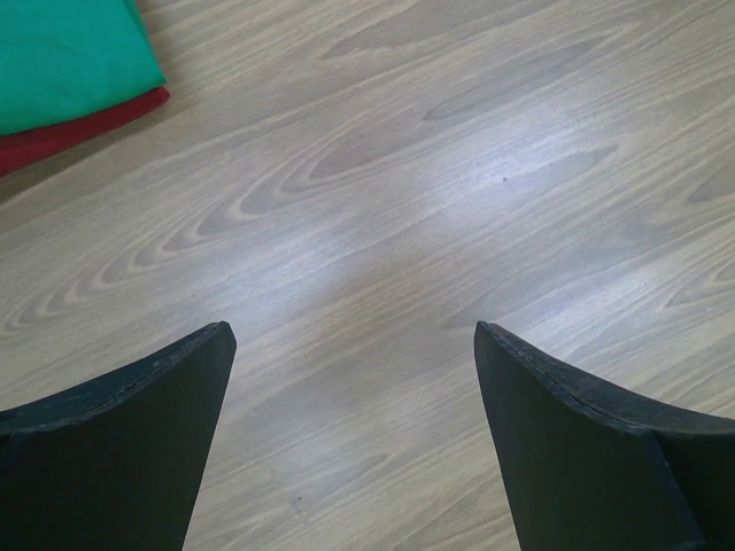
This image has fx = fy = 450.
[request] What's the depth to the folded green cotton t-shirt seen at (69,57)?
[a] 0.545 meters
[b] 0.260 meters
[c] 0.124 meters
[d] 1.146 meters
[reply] b
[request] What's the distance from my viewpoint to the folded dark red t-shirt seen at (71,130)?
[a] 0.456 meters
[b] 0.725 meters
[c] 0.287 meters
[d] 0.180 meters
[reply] c
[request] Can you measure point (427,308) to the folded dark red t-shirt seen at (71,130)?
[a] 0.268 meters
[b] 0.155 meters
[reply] a
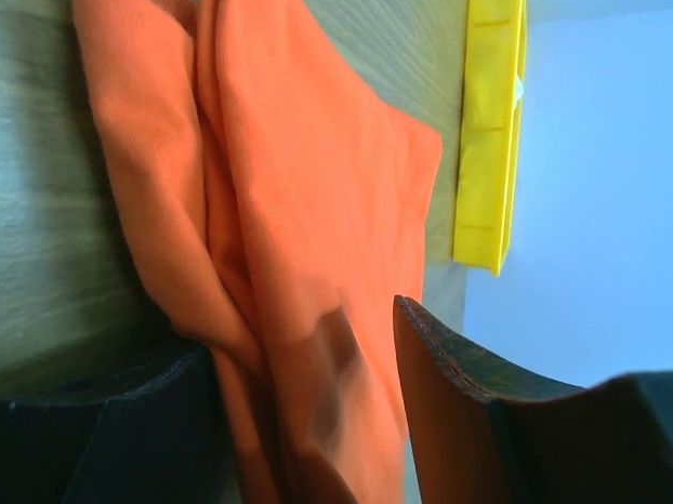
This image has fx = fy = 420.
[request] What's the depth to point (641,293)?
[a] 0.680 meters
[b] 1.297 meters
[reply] a
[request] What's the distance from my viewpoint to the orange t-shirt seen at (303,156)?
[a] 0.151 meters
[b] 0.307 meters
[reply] a
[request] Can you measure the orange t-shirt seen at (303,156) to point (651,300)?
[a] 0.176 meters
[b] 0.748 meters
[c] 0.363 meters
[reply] b
